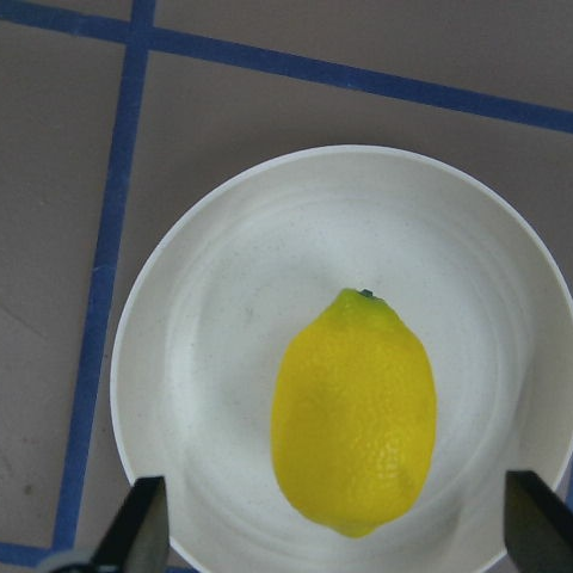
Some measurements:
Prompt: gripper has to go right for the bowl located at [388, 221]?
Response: yes

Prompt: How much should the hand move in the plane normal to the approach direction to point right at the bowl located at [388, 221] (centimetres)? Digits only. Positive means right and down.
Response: 3.1, -7.8

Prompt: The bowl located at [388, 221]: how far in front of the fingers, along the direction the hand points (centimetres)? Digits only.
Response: 9.8

